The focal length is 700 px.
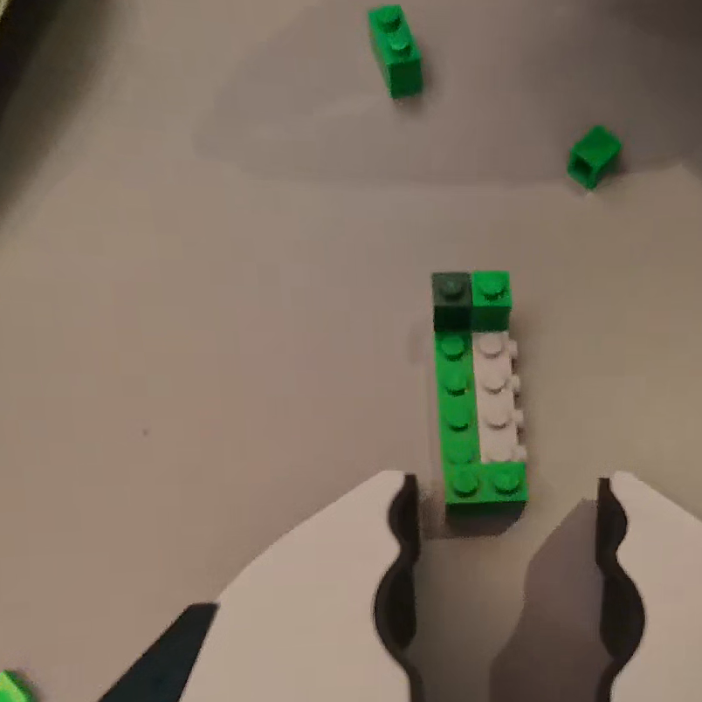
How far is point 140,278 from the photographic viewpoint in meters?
0.175

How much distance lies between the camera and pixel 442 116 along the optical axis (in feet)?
0.619

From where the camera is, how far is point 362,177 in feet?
0.599

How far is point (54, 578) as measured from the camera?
0.145 meters

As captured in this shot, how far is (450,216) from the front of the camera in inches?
6.91

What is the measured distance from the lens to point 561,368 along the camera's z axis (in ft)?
0.507

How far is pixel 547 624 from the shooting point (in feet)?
0.422

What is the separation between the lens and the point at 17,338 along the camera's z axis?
17.0 centimetres

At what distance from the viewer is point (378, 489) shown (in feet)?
0.388
